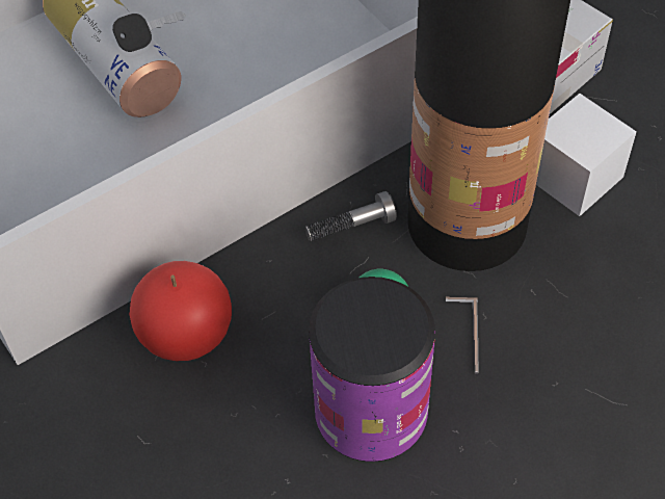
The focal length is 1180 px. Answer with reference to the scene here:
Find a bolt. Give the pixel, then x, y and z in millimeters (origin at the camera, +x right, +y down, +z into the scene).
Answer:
[355,217], at (17, -23, 847)

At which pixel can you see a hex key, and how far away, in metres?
(474, 326), 0.807 metres

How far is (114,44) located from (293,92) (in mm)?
190

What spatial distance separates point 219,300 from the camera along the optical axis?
0.770 m

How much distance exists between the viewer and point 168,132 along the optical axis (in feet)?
3.000

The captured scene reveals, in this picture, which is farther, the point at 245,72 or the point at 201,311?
the point at 245,72

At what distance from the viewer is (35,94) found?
0.940 m

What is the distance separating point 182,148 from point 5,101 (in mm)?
251

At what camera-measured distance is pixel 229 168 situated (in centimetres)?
79.2

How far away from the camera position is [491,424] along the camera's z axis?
0.768 metres

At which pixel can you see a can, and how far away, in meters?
(112,66), 0.893 meters

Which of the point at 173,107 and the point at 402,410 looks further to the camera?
the point at 173,107

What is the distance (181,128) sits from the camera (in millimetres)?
917

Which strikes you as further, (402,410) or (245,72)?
(245,72)

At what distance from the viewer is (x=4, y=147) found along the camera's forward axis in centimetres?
91.0

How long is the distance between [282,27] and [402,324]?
0.380 metres

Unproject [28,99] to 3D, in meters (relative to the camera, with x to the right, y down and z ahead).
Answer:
(-0.240, -0.118, 0.937)

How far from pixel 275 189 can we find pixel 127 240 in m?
0.119

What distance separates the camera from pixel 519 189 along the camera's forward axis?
30.45 inches

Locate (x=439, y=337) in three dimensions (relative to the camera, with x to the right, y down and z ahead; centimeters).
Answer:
(7.3, 6.0, 80.7)
